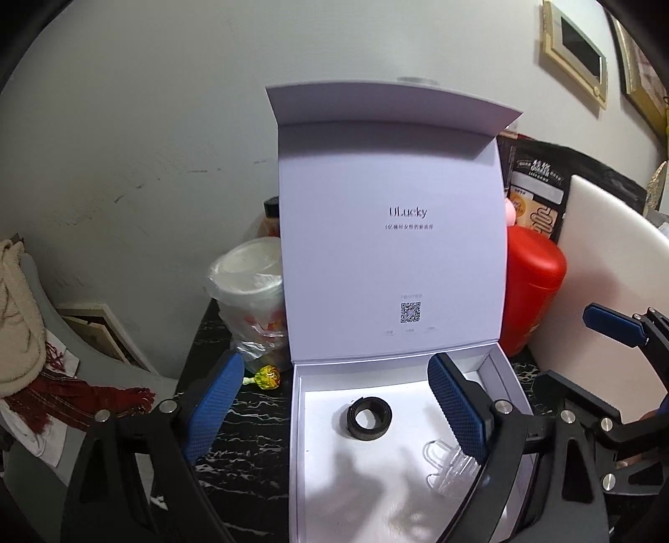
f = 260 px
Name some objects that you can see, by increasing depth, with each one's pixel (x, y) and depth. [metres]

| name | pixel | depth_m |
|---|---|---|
| red plastic bottle | [536, 269] | 0.200 |
| white cardboard box | [393, 229] | 0.215 |
| white plastic cup | [246, 281] | 0.216 |
| black tape roll | [382, 411] | 0.227 |
| yellow wrapped lollipop | [268, 377] | 0.261 |

